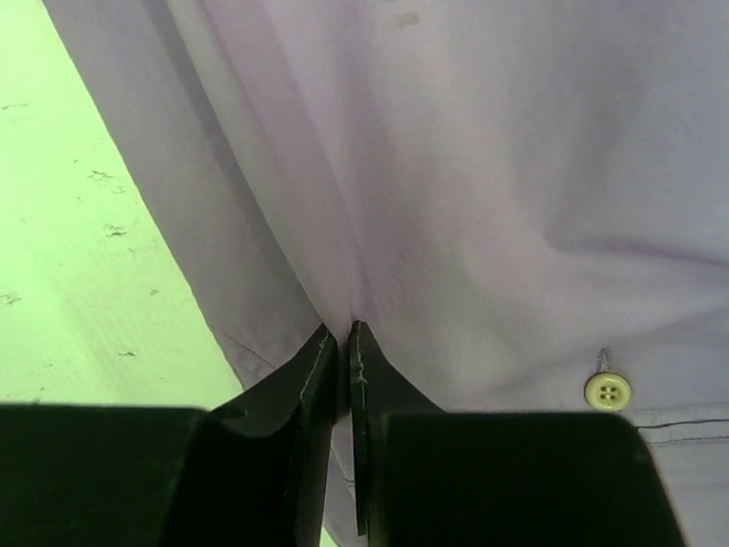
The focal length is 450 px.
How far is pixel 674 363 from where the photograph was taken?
0.150 meters

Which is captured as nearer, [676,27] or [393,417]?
[393,417]

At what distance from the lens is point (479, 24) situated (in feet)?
0.461

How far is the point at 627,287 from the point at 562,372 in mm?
36

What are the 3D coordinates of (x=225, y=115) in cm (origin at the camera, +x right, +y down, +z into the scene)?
(-4.6, -5.2, 14.8)

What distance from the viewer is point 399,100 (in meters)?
0.149

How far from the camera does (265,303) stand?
0.527ft

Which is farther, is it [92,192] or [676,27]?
[92,192]

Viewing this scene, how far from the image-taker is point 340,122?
0.152m

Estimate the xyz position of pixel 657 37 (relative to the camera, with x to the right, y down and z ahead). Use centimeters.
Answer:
(8.8, -7.1, 13.5)

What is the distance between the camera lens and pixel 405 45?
144mm

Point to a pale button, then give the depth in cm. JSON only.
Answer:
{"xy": [607, 390], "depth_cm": 15.4}

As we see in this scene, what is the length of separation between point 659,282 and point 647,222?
20 mm

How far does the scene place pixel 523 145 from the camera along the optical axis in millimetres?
146

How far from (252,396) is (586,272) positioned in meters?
0.116

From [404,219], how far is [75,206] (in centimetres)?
12.2

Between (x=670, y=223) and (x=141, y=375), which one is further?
(x=141, y=375)

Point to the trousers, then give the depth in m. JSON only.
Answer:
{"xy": [478, 171], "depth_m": 0.148}

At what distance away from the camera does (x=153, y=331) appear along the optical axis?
0.181 meters
